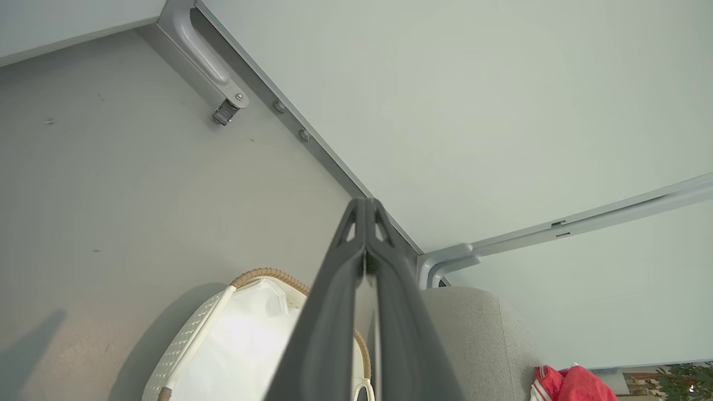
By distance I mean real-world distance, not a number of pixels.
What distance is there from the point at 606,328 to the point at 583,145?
0.865 metres

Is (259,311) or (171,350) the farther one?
(259,311)

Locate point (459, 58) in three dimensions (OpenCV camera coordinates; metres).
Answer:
(0.197, -0.257, 0.526)

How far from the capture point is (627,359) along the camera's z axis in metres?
1.091

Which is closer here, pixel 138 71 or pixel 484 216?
pixel 138 71

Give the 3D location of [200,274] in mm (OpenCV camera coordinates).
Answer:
(-265, 142, 452)

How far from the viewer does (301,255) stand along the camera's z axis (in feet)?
2.054

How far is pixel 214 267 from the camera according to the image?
475mm

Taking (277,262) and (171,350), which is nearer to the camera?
(171,350)

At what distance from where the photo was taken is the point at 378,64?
1.860 ft

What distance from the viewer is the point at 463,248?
856mm

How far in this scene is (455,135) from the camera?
62.9 centimetres

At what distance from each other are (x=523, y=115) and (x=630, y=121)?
203 millimetres

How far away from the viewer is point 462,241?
2.793 feet

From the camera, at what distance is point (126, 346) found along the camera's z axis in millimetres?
347

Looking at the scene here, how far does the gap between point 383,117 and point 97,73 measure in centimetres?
54.0

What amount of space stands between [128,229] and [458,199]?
714mm

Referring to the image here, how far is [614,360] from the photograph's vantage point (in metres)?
1.117

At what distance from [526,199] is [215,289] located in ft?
2.419

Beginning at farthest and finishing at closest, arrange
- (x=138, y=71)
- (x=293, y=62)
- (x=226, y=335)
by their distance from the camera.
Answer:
(x=293, y=62), (x=138, y=71), (x=226, y=335)

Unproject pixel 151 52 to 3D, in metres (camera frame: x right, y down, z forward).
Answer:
(-0.408, -0.273, 0.520)

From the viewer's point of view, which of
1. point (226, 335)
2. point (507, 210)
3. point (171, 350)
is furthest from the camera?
point (507, 210)

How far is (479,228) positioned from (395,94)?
0.469 metres
